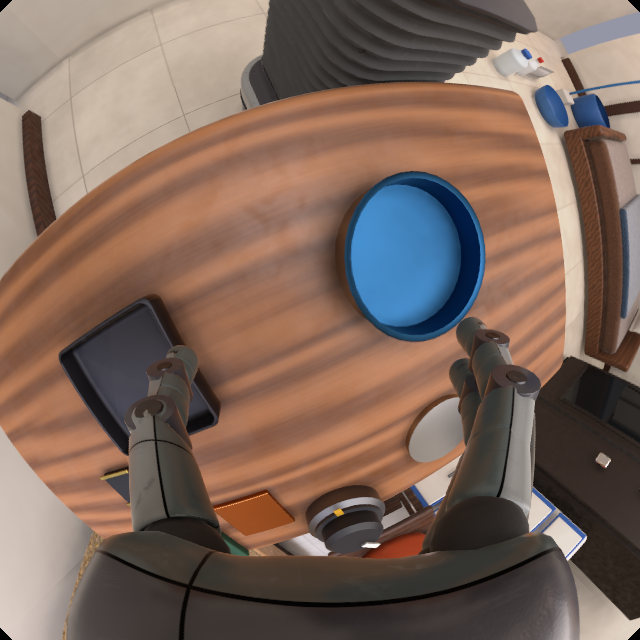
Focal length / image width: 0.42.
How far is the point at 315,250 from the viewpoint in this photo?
0.757ft

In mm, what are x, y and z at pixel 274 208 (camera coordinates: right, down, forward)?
(-39, -95, 214)

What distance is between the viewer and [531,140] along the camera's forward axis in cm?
25.4

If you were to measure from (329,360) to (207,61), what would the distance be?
4.261 ft

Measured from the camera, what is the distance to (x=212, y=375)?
0.777ft

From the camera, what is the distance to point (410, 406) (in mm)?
301

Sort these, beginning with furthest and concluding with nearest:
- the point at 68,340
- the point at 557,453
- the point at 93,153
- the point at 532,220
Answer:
1. the point at 557,453
2. the point at 93,153
3. the point at 532,220
4. the point at 68,340

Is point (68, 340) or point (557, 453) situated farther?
point (557, 453)

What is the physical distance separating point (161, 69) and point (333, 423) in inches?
55.84

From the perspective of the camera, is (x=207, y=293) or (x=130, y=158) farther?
(x=130, y=158)

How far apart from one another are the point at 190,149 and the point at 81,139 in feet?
3.92

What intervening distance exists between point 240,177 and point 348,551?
465 mm

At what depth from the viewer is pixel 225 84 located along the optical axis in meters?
0.74

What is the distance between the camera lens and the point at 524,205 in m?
0.28

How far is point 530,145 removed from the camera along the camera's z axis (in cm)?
25.5

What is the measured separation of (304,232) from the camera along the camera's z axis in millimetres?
225

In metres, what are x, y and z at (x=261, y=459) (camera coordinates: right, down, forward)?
(-0.067, 0.160, 0.273)

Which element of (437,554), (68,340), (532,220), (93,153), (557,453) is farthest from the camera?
(557,453)

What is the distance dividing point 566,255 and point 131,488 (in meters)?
2.44

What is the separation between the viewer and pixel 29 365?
179 millimetres

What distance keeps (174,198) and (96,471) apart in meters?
0.36

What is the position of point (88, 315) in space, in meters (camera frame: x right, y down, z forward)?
(-0.226, -0.004, 0.192)

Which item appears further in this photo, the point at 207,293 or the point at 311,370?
the point at 311,370
